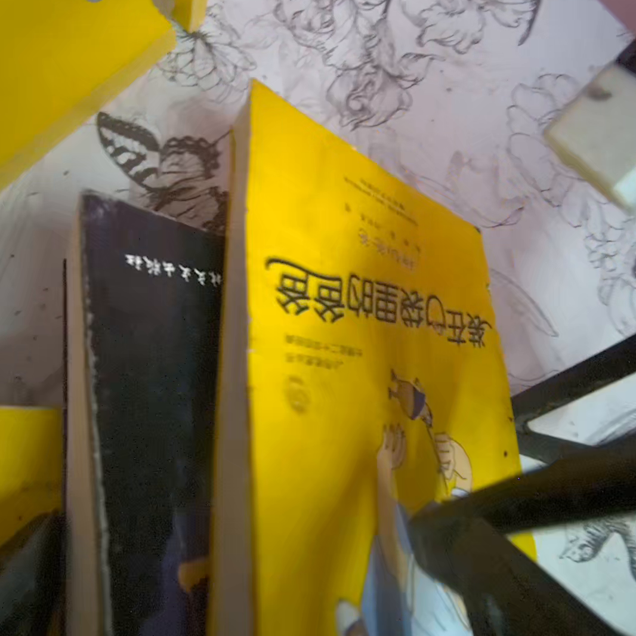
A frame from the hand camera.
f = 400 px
Query: which way does the dark portrait book located at (144, 266) need to move to get to the yellow cartoon book located at (367, 408)? left or right?
Result: Right
Query: Considering only the image's vertical axis, to reach the dark portrait book located at (144, 266), which way does the yellow cartoon book located at (367, 408) need to move?
Result: Up
